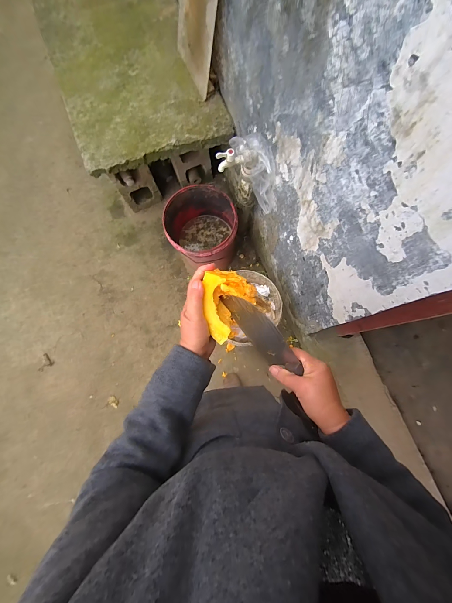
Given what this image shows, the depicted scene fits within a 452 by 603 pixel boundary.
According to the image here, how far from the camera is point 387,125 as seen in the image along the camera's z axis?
0.412 meters

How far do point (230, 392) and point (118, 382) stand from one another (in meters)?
0.922

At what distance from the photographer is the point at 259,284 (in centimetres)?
111.8

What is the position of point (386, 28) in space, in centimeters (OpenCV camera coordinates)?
(22.7, -38.6, 35.8)

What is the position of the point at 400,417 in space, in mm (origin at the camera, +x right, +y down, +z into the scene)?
(747, 495, 1084)

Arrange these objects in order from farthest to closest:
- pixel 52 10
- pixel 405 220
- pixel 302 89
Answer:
pixel 52 10 > pixel 302 89 > pixel 405 220

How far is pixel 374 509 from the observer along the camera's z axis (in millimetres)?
199

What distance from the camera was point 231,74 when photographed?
0.895 meters

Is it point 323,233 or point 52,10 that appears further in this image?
point 52,10

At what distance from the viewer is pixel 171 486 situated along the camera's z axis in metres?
0.231

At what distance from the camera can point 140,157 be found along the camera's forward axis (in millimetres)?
993

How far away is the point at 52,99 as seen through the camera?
4.863 ft

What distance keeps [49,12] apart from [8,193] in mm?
857

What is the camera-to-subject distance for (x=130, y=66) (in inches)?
41.21

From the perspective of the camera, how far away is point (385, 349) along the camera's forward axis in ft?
3.907

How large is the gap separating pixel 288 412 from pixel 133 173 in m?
1.220

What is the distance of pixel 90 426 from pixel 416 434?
149.7 centimetres

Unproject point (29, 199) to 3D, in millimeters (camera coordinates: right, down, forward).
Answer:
(-1096, -569, 1409)

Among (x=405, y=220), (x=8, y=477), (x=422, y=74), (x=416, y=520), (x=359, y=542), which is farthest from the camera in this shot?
(x=8, y=477)

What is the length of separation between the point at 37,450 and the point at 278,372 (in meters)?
1.507

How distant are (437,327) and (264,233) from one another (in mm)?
937

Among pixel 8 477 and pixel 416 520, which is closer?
pixel 416 520

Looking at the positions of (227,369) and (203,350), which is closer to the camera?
(203,350)
